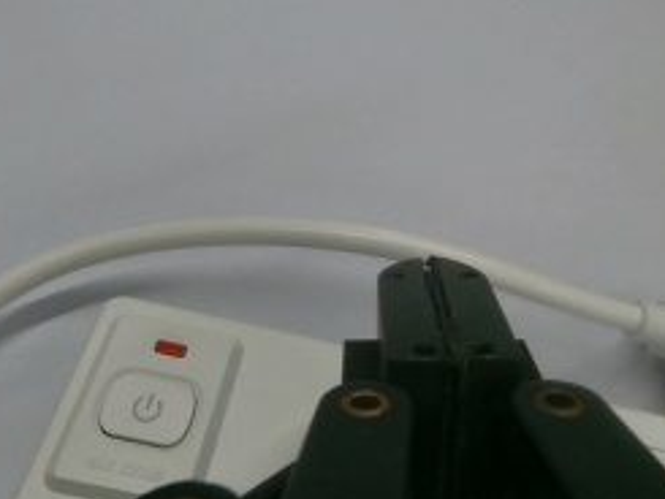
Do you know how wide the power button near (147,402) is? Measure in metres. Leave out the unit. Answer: 0.018
